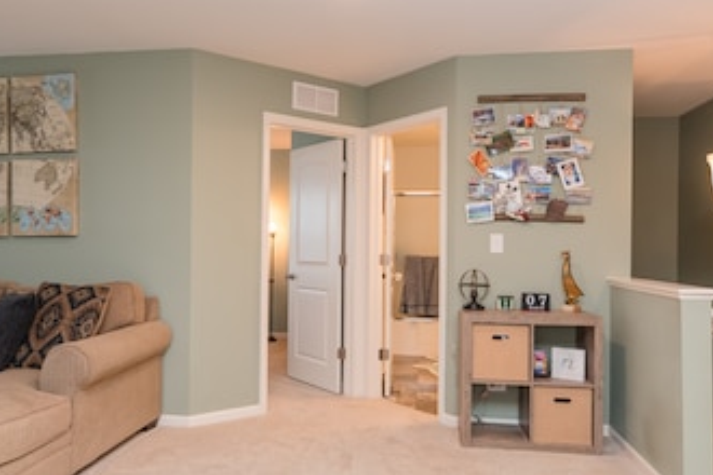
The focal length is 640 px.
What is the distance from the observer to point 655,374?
3.18 metres

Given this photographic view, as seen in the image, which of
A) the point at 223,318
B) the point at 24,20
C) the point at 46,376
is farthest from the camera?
the point at 223,318

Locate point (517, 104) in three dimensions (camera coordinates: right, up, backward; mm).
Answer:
(972, 808, -3955)

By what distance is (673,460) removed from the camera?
9.49ft

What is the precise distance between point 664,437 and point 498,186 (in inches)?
65.2

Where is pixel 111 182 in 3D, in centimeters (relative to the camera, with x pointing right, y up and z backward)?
(-155, 34, -394)

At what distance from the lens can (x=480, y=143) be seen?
3973mm

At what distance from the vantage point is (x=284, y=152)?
7.57 metres

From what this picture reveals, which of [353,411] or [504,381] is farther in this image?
[353,411]

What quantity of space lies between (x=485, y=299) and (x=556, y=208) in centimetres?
69

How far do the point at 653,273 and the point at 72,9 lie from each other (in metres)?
5.10

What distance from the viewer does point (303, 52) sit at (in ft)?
12.9

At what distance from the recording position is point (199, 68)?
3.89 metres

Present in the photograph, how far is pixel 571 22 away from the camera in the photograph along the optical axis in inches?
136

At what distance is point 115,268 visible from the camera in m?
3.94

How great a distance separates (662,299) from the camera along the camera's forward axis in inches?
121

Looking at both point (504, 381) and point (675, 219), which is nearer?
point (504, 381)

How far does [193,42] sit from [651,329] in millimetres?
2959

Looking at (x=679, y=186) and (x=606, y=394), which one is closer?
(x=606, y=394)

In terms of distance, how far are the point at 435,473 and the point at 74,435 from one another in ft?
5.57

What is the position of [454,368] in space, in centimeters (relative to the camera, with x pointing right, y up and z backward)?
(61, -83, -405)

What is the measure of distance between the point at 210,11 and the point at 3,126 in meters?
1.72

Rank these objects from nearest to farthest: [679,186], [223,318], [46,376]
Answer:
[46,376]
[223,318]
[679,186]
